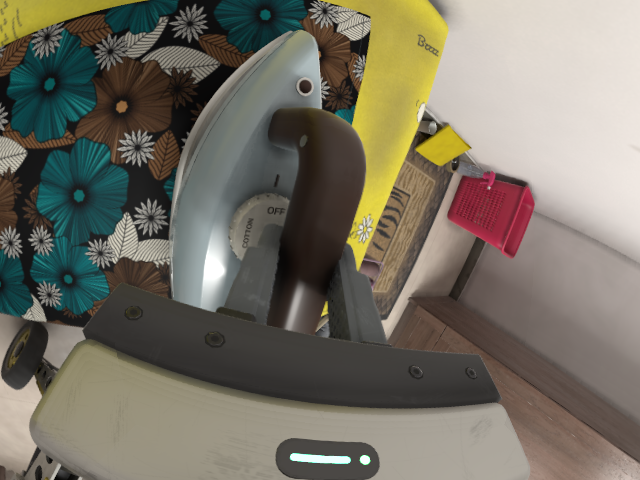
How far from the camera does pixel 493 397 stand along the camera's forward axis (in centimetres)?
5.8

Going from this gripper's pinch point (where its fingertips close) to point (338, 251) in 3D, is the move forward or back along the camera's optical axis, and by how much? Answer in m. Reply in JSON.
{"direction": "back", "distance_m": 0.025}

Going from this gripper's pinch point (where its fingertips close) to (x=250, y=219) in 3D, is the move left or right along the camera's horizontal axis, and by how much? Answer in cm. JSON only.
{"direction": "left", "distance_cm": 3.3}

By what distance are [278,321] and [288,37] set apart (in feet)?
0.628

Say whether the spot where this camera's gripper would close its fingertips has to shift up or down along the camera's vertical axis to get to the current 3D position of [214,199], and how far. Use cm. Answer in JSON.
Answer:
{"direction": "up", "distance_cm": 2.8}

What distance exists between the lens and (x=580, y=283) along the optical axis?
1070 millimetres

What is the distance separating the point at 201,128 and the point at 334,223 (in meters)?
0.124

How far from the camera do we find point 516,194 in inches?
39.22

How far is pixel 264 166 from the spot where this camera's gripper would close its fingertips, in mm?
55

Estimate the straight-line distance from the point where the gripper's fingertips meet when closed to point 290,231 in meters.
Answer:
0.033

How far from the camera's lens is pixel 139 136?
0.193 meters

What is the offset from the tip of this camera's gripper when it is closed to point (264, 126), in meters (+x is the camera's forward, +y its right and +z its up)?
(-0.005, -0.024, 0.071)

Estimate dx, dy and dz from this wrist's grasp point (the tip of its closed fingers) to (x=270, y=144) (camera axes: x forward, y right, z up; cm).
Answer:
(0.2, -2.1, 6.1)

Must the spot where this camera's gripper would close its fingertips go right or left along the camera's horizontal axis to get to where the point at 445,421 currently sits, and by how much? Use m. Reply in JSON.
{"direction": "right", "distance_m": 0.037}

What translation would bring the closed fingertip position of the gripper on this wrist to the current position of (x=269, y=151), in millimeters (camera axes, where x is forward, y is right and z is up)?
(3, -22, 57)

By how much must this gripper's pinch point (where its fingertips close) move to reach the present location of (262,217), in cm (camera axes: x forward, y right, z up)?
(0.8, -2.6, 1.8)

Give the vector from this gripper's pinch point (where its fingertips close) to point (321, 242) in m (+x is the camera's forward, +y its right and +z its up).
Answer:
(-0.034, 0.009, 0.003)

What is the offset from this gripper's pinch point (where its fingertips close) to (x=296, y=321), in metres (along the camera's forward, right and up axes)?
(-0.022, -0.003, -0.036)

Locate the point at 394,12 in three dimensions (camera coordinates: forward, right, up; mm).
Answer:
(270, 101, 308)

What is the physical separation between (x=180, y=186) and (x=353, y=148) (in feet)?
0.428
